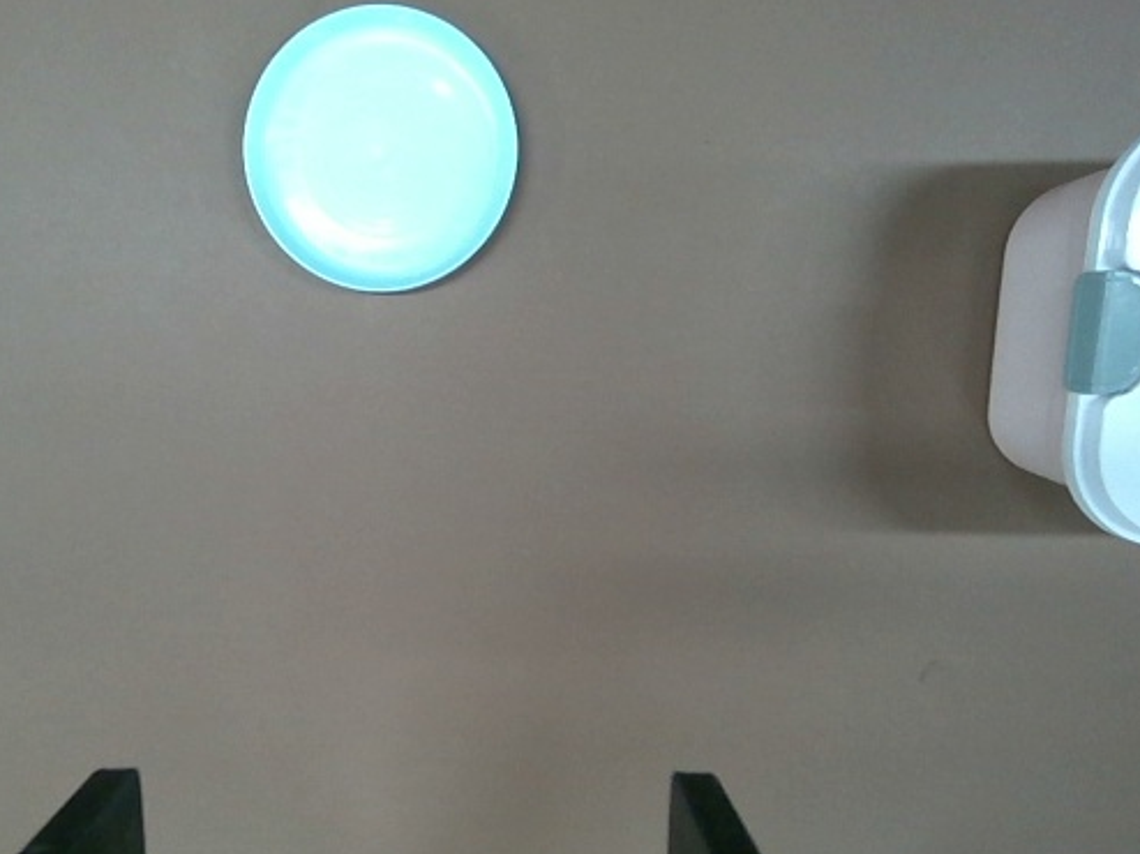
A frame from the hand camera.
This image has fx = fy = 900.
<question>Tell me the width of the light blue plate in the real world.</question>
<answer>182 millimeters.</answer>
